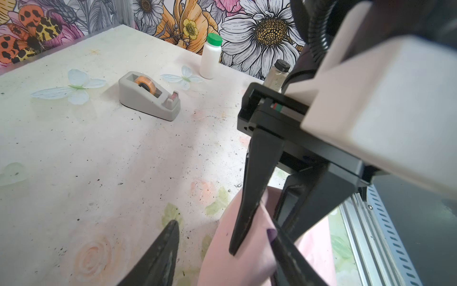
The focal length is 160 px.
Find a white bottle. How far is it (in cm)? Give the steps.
Position in the image: (211, 47)
Edge pixels: (202, 54), (219, 57)
Size in the image = √((219 - 202)² + (57 - 54)²) = 17 px
Real size ≈ 4.9 cm
Depth = focal length · real size / size in the image = 160 · 4.9 / 17 = 46.1 cm
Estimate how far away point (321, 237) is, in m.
0.132
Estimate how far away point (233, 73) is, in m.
0.560
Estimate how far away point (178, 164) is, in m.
0.289
